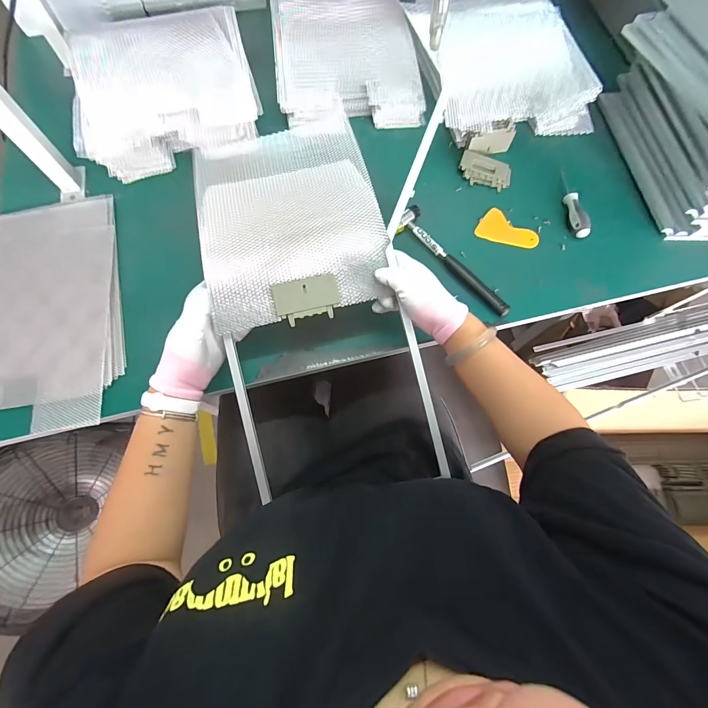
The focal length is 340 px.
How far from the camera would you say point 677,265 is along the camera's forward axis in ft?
2.017

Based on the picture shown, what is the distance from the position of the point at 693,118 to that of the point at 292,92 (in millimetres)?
638

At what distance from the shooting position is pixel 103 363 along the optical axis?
1.617 ft

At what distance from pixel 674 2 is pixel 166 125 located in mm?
814

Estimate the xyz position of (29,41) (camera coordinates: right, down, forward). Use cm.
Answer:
(-70.7, -68.1, 74.6)

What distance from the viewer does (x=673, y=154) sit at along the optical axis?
1.810 feet

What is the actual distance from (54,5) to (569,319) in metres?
1.425

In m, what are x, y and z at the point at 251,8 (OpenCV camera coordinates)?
(-0.231, -0.778, 0.771)

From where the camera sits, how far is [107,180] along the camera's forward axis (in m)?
0.611

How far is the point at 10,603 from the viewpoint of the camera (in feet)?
2.311

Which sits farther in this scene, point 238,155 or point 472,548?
point 238,155

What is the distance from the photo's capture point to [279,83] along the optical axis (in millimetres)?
625

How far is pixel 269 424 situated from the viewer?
60.3 cm

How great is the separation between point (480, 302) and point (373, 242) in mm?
208

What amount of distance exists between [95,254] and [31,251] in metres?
0.096

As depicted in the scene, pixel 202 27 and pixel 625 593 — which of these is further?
pixel 202 27

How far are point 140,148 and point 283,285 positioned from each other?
396 millimetres

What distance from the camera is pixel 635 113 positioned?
0.628m

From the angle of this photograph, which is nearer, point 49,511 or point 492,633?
point 492,633

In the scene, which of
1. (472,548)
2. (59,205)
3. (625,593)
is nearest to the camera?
(625,593)

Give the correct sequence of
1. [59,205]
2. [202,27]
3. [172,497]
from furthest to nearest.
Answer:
[202,27], [59,205], [172,497]

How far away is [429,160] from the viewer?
0.639 meters

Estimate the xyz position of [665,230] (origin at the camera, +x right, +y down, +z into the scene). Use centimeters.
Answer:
(54.6, -21.7, 59.9)
